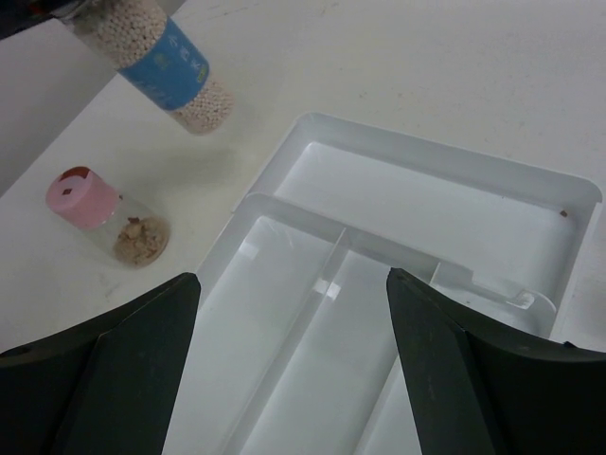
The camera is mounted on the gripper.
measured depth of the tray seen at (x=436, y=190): 13.6 inches.
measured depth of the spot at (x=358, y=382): 11.0 inches.
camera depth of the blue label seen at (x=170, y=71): 11.0 inches.
